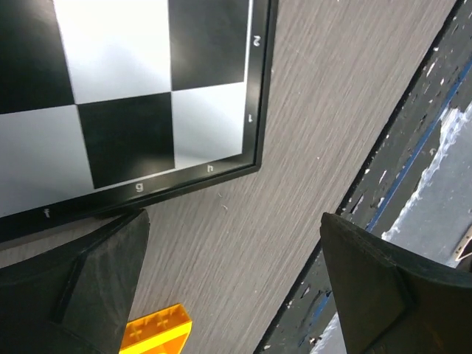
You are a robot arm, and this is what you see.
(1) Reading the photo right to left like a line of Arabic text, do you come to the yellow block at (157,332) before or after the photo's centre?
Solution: after
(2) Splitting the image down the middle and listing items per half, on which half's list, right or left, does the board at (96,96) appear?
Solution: left
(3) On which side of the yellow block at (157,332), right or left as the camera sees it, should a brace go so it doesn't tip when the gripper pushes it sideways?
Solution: left
